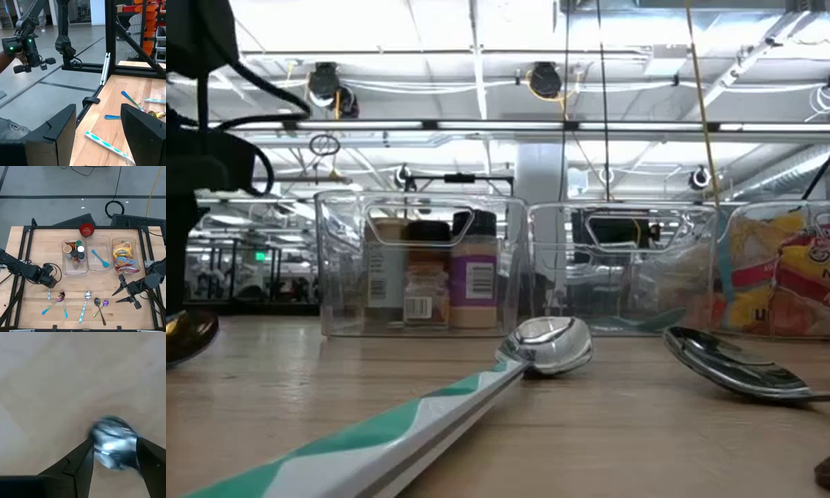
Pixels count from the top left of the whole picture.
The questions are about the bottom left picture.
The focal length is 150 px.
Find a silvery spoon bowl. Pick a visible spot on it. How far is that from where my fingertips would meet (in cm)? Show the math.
Where the fingertips would meet: at (113, 442), depth ~ 11.0 cm
Silvery spoon bowl: at (113, 442), depth ~ 11.5 cm
Forward = object depth - fingertip depth = 11.5 - 11.0 = 0.5 cm
Right of the fingertips ~ 0.1 cm
Down from the fingertips ~ 0.1 cm
Straight-line distance = sqrt(forward**2 + right**2 + down**2) = sqrt(0.5**2 + 0.1**2 + 0.1**2) = 0.5 cm
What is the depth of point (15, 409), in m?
0.13
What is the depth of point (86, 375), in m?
0.12
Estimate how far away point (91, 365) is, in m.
0.12
